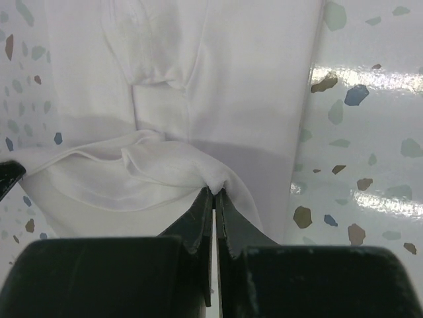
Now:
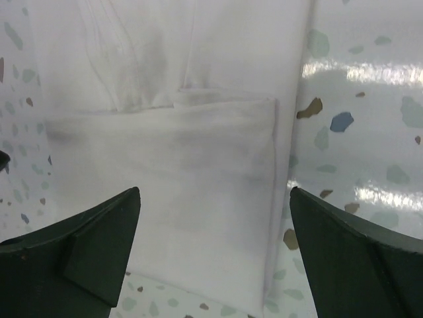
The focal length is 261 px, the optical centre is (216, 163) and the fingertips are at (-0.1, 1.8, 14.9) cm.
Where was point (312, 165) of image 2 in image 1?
[326, 140]
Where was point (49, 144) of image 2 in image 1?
[56, 123]
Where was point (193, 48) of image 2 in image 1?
[207, 20]
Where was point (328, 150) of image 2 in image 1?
[342, 123]
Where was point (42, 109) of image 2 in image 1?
[51, 86]
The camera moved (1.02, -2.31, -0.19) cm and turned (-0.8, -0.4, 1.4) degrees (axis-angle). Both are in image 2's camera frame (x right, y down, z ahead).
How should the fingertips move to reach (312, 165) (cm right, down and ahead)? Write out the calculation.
Same point in image 1: (326, 140)
Lens distortion: small
Without the rotation = (326, 140) rotated by (0.8, 0.4, -1.4) degrees = (328, 134)
Shift in y = 134 - 165 = -31 px
Pixels from centre = 134 - 163 = -29 px
Depth = (focal length · move down - pixels from centre · move ahead) / shift = (261 · (-2.31) - (-29) · (-0.19)) / (-31) = (-602.91 - 5.51) / (-31) = -608.42 / (-31) = 19.6 cm
Right of the camera = (x - centre x) · depth / focal length = (312 - 216) · 19.6 / 261 = 7.2 cm
Down from the camera = (y - centre y) · depth / focal length = (165 - 163) · 19.6 / 261 = 0.2 cm
Offset = (right, down, depth) - fingertips = (7.2, 0.2, 19.6) - (-0.1, 1.8, 14.9) = (7.3, -1.6, 4.7) cm
Would the fingertips close on that exact spot? no
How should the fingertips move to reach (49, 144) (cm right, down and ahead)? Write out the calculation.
Same point in image 1: (56, 123)
Lens distortion: small
Without the rotation = (56, 123) rotated by (0.8, 0.4, -1.4) degrees = (57, 123)
Shift in y = 123 - 144 = -21 px
Pixels from centre = 123 - 163 = -40 px
Depth = (focal length · move down - pixels from centre · move ahead) / shift = (261 · (-2.31) - (-40) · (-0.19)) / (-21) = (-602.91 - 7.6) / (-21) = -610.51 / (-21) = 29.1 cm
Right of the camera ≈ -18.9 cm
Down from the camera ≈ -2.1 cm
Offset = (right, down, depth) - fingertips = (-18.9, -2.1, 29.1) - (-0.1, 1.8, 14.9) = (-18.8, -3.9, 14.2) cm
Would the fingertips close on that exact spot? no
